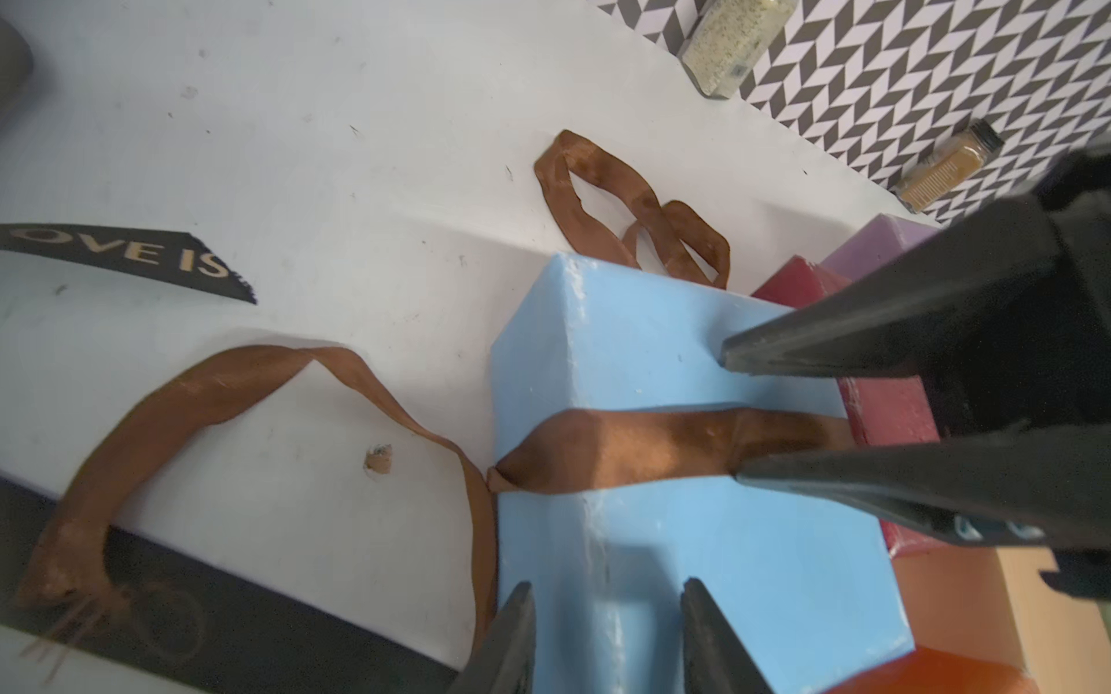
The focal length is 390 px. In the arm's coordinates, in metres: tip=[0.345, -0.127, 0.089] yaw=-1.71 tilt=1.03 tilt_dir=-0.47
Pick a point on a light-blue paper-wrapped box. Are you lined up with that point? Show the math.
Light-blue paper-wrapped box: at (611, 338)
Where the gripper would land if it went straight down: (577, 581)
Error right in the picture ≈ 0.008 m
Error up in the picture ≈ 0.063 m
Picture right, in the arm's axes = (cos(yaw), sin(yaw)) = (cos(-1.71), sin(-1.71)) = (-0.139, -0.990)
Picture up, in the arm's axes = (-sin(yaw), cos(yaw)) = (0.990, -0.139)
Move = error right × picture right + error up × picture up = 0.008 × (-0.139, -0.990) + 0.063 × (0.990, -0.139) = (0.061, -0.017) m
Goal = tip + move = (0.345, -0.127) + (0.061, -0.017) = (0.406, -0.144) m
Distance to move = √(0.061² + (-0.017)²) = 0.063 m
Lined up (within 0.02 m)? 0.063 ≥ 0.02, so no
